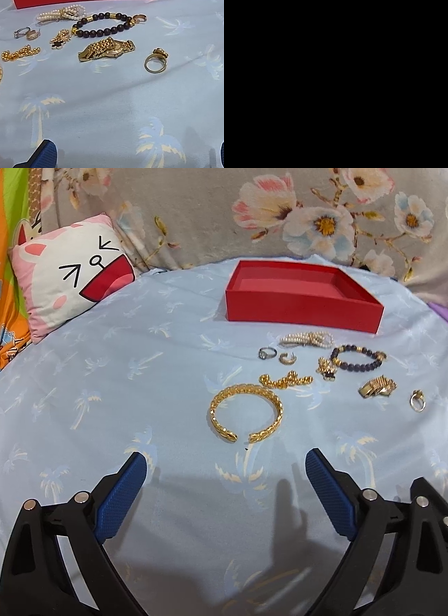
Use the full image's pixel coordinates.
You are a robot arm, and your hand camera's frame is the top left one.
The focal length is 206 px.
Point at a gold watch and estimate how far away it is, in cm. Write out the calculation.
Position in the image: (106, 50)
Edges: (82, 50), (134, 45)
Apparent span = sqrt((134 - 82)^2 + (50 - 45)^2) = 52 px
Physical span ≈ 5.2 cm
Depth = focal length * physical span / apparent span = 206 * 5.2 / 52 = 20.6 cm
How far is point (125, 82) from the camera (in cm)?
17.7
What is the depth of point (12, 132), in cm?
13.9
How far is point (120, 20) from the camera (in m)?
0.251
